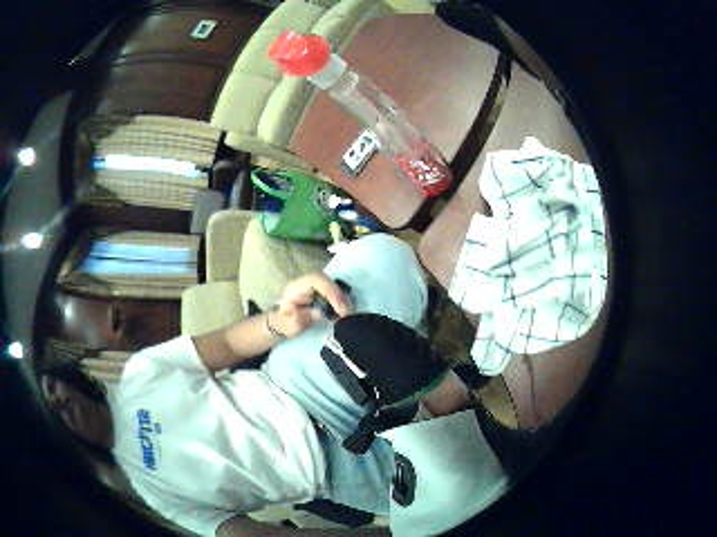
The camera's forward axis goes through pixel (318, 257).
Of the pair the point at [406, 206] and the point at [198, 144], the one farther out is the point at [198, 144].
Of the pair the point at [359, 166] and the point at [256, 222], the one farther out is the point at [256, 222].
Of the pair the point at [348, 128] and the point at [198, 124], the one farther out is the point at [198, 124].
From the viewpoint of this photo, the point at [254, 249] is 31.2 in away.
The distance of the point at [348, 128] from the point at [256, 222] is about 24.6 in.
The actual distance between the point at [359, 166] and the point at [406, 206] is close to 5.5 in.
